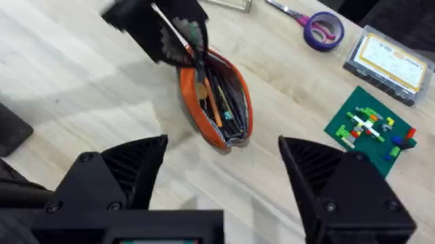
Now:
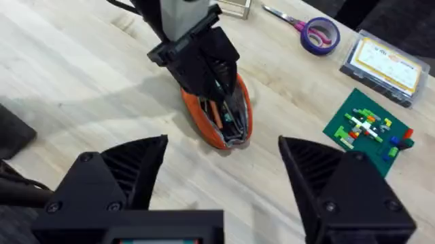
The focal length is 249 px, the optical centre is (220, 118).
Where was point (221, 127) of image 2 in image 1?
[220, 126]
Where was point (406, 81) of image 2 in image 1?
[411, 79]
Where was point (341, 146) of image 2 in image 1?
[342, 145]
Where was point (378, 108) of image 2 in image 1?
[381, 107]
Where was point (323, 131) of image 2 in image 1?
[325, 130]
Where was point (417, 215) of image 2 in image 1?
[417, 215]
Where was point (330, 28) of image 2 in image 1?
[334, 23]
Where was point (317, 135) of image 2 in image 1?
[318, 134]
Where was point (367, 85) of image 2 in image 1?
[370, 82]
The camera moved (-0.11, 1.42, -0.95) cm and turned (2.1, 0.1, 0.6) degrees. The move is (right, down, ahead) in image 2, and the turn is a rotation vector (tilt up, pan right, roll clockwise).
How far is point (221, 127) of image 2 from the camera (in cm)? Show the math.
Same point in image 1: (220, 126)
Lens distortion: small
Without the rotation = (220, 126) rotated by (-2.1, -0.1, -0.6) degrees = (220, 135)
Parallax in y = 135 - 127 = 8 px, too small to triangulate
Depth ≈ 50.2 cm
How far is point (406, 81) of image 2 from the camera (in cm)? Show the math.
Same point in image 1: (411, 79)
Lens distortion: small
Without the rotation = (411, 79) rotated by (-2.1, -0.1, -0.6) degrees = (409, 86)
Parallax in y = 86 - 81 = 5 px, too small to triangulate
Depth ≈ 60.4 cm
